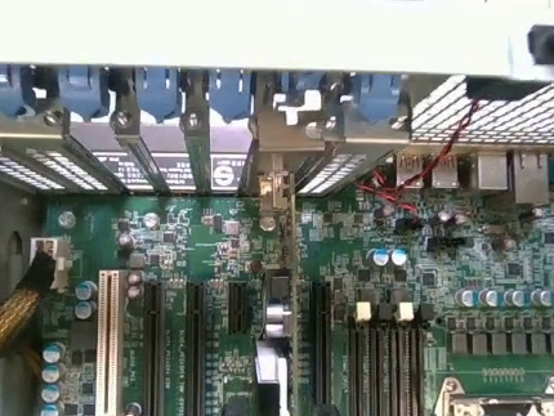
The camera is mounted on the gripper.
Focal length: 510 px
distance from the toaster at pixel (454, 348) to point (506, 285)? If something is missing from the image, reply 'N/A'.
N/A
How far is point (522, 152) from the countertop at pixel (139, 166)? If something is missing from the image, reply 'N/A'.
N/A
Estimate the camera's range to point (241, 14).
approx. 10.9 centimetres
Would you say point (343, 321) sits under 10 centimetres away from the camera? Reply YES or NO.
NO
